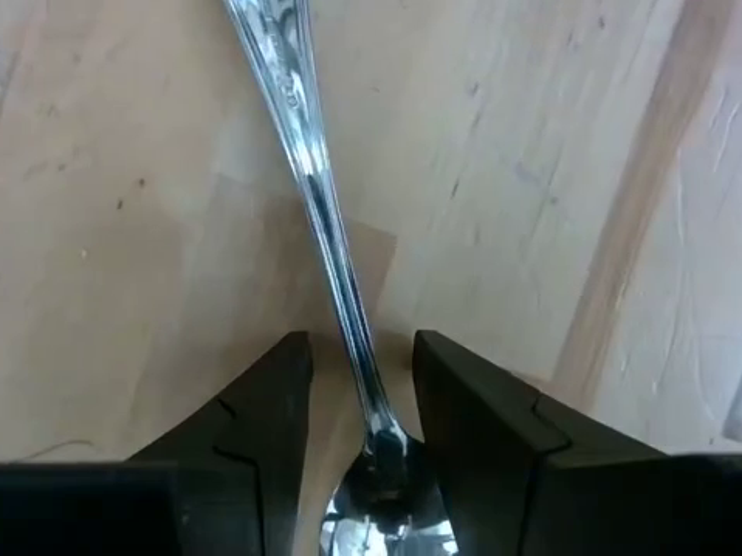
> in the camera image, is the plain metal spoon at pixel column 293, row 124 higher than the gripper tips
yes
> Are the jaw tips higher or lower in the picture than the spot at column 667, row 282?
lower
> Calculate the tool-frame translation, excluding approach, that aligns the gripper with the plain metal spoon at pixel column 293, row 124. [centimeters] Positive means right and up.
-1.7, 4.8
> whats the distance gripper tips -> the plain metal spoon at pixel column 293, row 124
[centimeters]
5.2
